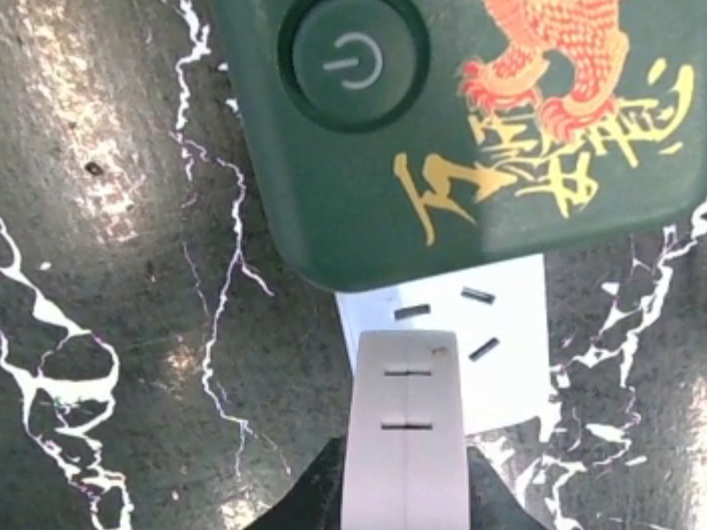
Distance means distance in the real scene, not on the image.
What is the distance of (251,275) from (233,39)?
4.23 inches

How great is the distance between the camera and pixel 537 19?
0.083 m

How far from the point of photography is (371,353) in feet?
0.404

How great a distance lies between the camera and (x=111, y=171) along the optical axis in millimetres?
173

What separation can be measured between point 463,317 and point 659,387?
0.083 meters

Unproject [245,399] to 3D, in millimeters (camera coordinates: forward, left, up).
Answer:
(201, 28, -35)

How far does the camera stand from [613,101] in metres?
0.087

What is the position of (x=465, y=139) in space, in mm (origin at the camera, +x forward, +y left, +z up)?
(87, -12, 14)

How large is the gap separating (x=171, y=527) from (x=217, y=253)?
8.5 cm

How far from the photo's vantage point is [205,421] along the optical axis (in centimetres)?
20.2

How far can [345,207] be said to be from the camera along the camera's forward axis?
0.089m

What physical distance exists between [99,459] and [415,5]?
0.530 feet

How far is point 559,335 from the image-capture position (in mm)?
203

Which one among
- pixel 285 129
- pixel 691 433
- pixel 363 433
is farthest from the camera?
pixel 691 433

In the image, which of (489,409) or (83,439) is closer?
(489,409)

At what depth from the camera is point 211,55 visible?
0.543 feet

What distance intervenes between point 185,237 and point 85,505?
3.28 inches

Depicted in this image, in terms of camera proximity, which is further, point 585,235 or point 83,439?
point 83,439

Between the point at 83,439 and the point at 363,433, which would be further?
the point at 83,439

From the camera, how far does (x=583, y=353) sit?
0.674 feet

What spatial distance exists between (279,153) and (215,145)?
3.54 inches

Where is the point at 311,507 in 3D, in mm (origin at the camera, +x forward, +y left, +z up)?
(102, 6, -32)

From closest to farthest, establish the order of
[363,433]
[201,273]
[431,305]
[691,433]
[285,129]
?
[285,129] → [363,433] → [431,305] → [201,273] → [691,433]
